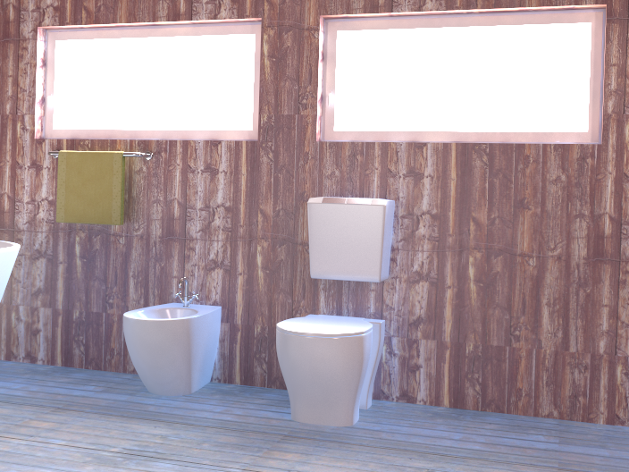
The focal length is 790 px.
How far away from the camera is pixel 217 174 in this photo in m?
3.82

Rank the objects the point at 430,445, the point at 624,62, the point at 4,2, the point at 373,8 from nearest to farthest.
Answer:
1. the point at 430,445
2. the point at 624,62
3. the point at 373,8
4. the point at 4,2

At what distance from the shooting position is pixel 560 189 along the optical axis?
10.9 ft

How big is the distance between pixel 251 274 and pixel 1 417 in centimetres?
123

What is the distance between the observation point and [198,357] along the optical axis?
11.8 ft

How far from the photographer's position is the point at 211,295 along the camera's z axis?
3.86 meters

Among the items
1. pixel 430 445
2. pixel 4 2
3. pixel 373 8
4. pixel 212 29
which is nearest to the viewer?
pixel 430 445

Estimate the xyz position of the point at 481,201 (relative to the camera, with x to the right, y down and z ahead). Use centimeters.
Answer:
(73, -15, 343)

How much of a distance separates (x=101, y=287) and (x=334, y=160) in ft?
4.54

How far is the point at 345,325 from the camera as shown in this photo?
10.5 ft

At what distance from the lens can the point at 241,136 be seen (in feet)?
12.6

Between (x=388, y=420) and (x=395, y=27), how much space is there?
5.70 feet

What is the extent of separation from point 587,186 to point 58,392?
97.5 inches

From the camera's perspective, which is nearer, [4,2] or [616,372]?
[616,372]

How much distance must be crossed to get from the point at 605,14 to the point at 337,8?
117 cm

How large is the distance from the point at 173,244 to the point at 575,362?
6.38 feet

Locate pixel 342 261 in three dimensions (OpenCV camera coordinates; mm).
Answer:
(123, 110, 3461)

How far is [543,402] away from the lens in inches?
133

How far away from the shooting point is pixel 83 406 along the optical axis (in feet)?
11.1

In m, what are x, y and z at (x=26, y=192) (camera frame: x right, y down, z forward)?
(-1.50, -0.23, 4.17)

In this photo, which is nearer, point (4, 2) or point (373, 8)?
point (373, 8)

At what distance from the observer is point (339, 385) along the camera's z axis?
10.2 feet
